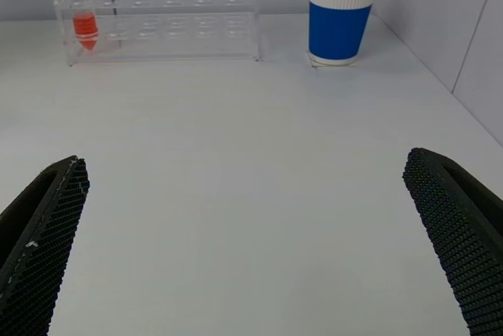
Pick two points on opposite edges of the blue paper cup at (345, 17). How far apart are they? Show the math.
Physical size ≈ 6.4 cm
Opposite edges: (309, 17), (368, 17)
Apparent size = 368 − 309 = 59 px
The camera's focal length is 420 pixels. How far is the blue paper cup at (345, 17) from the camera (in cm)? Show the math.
Distance = focal length × physical size / apparent size = 420 × 6.4 / 59 = 45.6 cm
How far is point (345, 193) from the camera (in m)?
0.327
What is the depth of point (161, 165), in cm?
36.0
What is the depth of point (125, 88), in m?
0.471
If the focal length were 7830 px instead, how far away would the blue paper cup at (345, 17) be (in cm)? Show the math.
Distance = focal length × physical size / apparent size = 7830 × 6.4 / 59 = 849.4 cm
